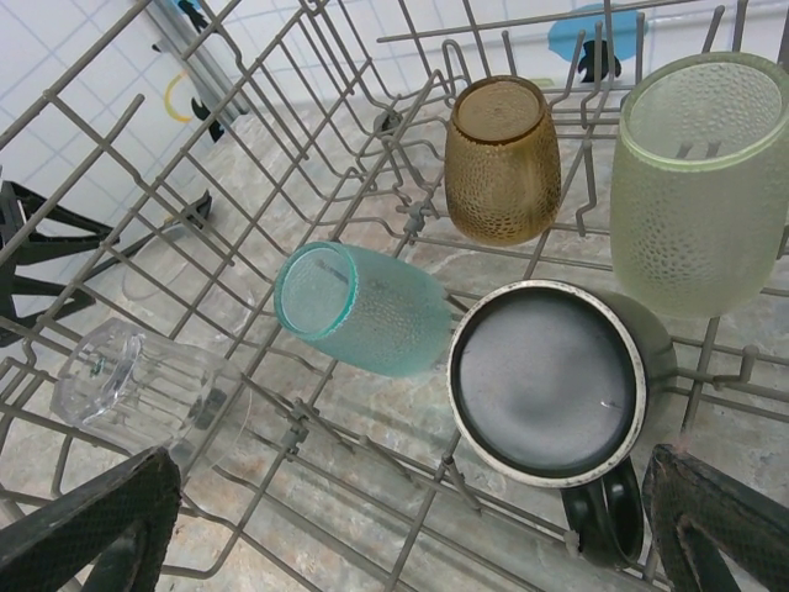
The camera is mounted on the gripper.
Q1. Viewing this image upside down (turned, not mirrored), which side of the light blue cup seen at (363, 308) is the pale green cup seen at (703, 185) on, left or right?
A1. left

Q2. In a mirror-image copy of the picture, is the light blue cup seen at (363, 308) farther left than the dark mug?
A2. no

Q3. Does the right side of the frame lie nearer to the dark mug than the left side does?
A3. yes

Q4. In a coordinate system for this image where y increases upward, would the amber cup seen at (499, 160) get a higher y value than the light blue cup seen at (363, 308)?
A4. yes

